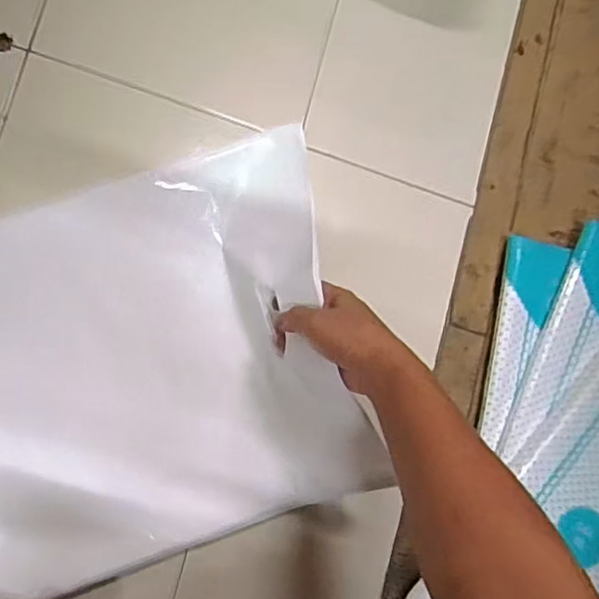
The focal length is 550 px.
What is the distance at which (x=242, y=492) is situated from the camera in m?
0.52

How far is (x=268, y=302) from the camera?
0.53 metres

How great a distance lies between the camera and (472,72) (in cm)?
73.7

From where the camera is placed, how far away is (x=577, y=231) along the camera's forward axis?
70.4 cm

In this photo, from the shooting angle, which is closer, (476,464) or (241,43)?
(476,464)

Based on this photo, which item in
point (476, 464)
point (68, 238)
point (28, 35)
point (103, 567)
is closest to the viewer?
point (476, 464)

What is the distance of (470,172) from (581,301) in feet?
0.60

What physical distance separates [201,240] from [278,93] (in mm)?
195

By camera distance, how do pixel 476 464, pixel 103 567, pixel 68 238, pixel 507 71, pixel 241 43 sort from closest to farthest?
pixel 476 464 → pixel 103 567 → pixel 68 238 → pixel 241 43 → pixel 507 71

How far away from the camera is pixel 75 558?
0.46 meters

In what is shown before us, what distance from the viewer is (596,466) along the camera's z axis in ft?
1.94

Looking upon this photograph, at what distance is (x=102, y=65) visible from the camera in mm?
594

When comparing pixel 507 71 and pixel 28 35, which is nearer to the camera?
pixel 28 35

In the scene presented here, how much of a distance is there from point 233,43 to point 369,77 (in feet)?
0.51

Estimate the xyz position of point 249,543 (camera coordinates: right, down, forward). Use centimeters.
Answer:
(-5.1, 24.6, 51.8)

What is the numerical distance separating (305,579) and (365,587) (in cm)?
6.3

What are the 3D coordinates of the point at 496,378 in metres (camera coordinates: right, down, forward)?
(0.195, 0.090, 0.618)

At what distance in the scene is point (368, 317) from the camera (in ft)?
1.53

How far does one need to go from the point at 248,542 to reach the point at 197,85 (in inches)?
18.78

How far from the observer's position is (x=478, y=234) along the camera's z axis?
2.243ft

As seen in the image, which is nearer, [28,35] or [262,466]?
[262,466]

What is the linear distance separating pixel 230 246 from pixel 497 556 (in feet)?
1.18

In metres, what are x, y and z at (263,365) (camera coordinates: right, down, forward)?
(-0.040, 0.068, 0.543)
